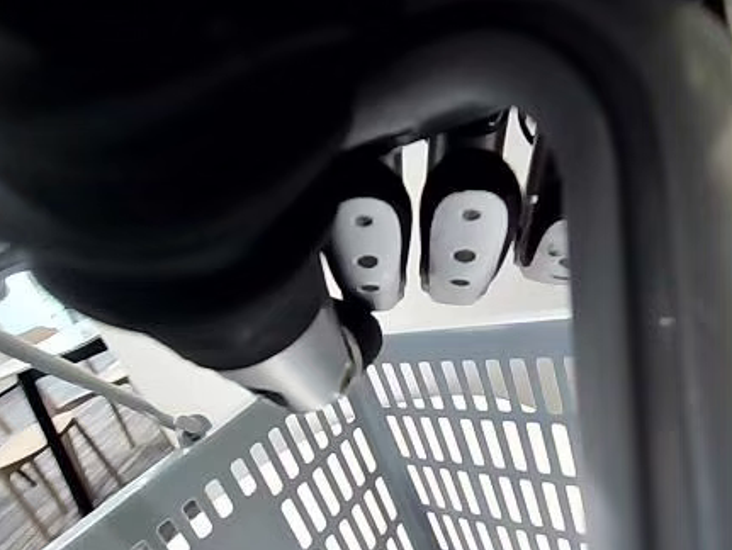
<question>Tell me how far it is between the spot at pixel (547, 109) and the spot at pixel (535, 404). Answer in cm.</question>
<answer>A string stretched from the spot at pixel (547, 109) to the spot at pixel (535, 404) would measure 22.9 centimetres.</answer>
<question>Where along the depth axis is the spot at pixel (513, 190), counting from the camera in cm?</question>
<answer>The spot at pixel (513, 190) sits 8.7 centimetres from the camera.</answer>
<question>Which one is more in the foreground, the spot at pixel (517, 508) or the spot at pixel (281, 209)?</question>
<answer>Looking at the spot at pixel (517, 508) and the spot at pixel (281, 209), the camera sits closer to the spot at pixel (281, 209).</answer>
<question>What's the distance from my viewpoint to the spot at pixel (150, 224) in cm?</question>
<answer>The spot at pixel (150, 224) is at a depth of 5.9 centimetres.</answer>
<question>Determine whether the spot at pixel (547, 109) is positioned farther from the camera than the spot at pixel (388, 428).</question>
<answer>no</answer>
